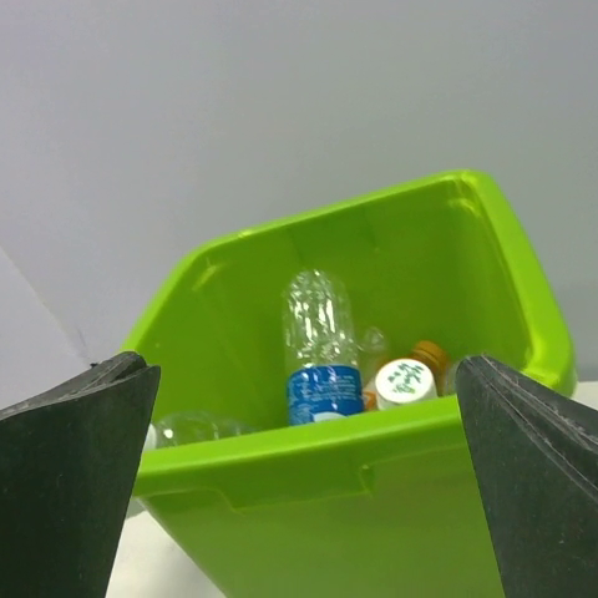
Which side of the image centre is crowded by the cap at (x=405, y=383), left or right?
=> right
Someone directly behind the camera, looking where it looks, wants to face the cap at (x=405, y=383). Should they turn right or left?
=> right
